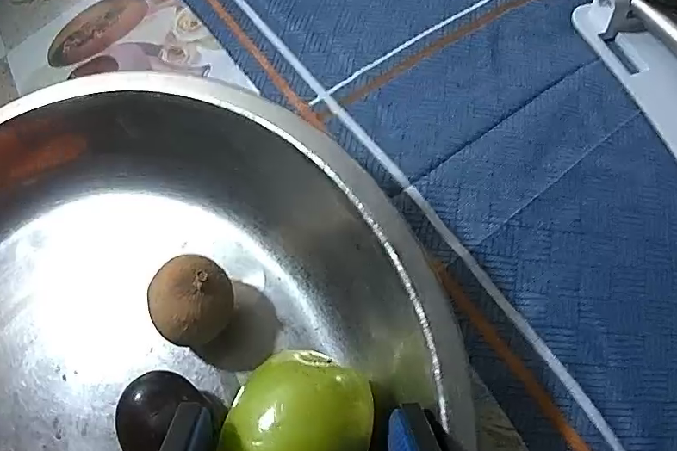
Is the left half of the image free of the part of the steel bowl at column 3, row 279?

no

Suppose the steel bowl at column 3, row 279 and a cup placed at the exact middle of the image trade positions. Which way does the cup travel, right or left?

left

